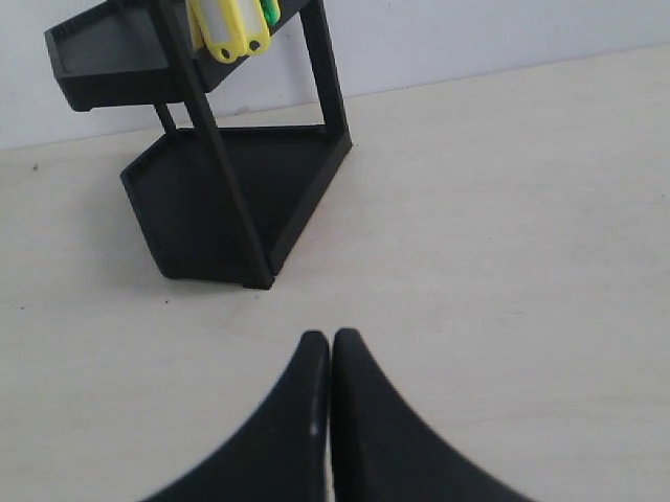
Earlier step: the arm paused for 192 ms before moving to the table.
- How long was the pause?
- 192 ms
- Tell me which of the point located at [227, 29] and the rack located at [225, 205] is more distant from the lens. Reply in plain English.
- Of the point located at [227, 29] and the rack located at [225, 205], the one farther from the camera is the rack.
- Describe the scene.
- A black rack with two visible tiers stands on a light tabletop, with a yellow and pale object and something green on its upper tier. The dark tips of a gripper reach in from the bottom edge. The rest of the tabletop is mostly empty, with a pale wall behind it.
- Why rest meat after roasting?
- To keep its juices in
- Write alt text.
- A black tiered rack holding a yellow item stands on a pale table.
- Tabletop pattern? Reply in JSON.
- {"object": "tabletop", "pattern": "faint wood grain"}
